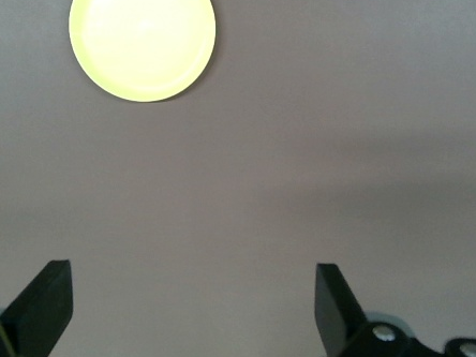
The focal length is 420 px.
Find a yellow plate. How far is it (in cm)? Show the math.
Position in the image: (143, 27)
Endpoints: (69, 27), (216, 27)
Apparent span = 216 − 69 = 147 px
Real span ≈ 18.5 cm
Distance from the camera = focal length × real span / apparent span = 420 × 18.5 / 147 = 52.9 cm
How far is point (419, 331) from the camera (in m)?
0.606
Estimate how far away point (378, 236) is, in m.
0.583
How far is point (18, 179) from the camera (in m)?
0.569
